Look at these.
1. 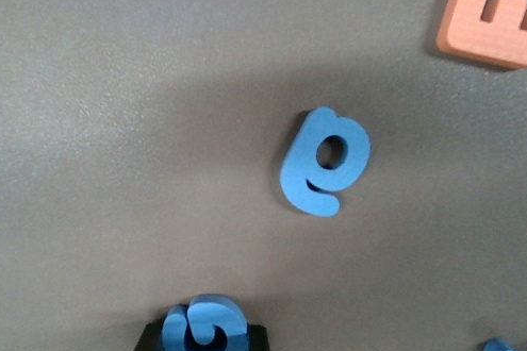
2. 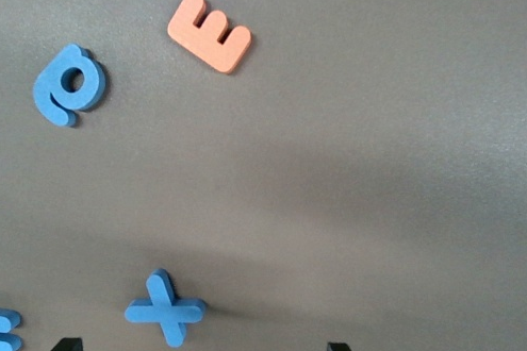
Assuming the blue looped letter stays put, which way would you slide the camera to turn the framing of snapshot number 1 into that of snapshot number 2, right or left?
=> right
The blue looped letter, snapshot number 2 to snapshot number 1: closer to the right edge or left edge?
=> right edge
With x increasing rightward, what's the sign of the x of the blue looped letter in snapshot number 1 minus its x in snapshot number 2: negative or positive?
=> positive
